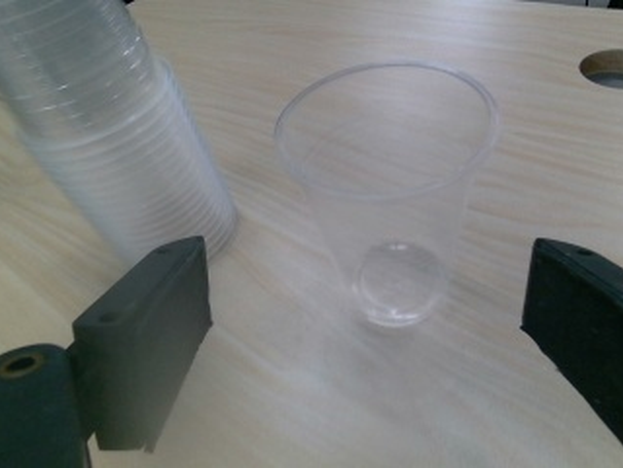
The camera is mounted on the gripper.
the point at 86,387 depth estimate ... 70 mm
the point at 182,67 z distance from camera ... 397 mm
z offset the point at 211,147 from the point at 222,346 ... 106 mm
